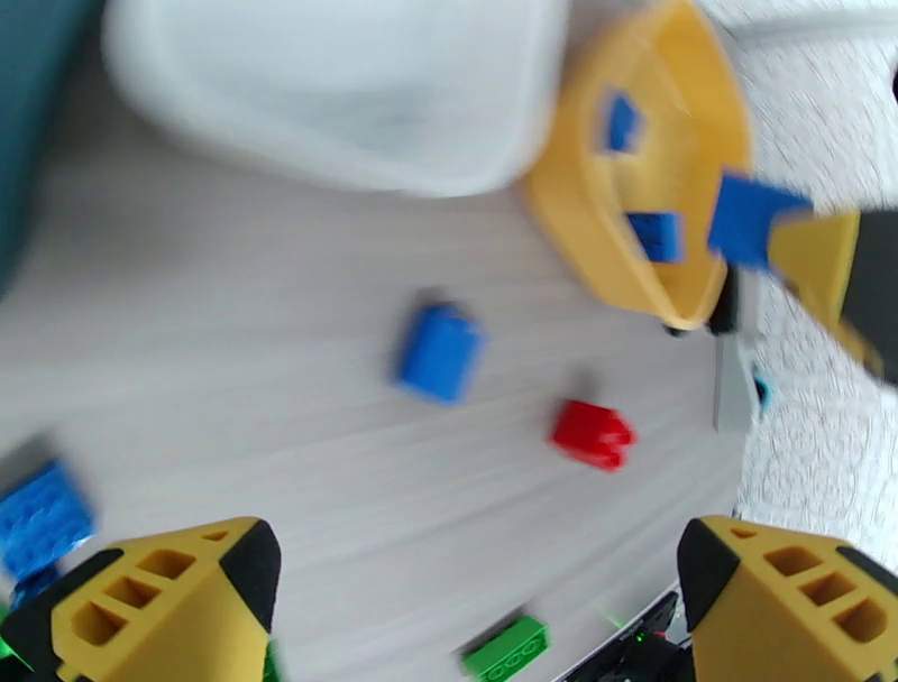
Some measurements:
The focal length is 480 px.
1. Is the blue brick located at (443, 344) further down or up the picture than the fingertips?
In the picture, the blue brick located at (443, 344) appears further up.
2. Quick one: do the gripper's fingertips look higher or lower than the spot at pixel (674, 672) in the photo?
The gripper's fingertips are higher in the photo.
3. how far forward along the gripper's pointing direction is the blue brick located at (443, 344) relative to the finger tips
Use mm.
Still 133 millimeters.
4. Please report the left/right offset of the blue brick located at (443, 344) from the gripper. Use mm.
For the blue brick located at (443, 344): 10 millimeters left.
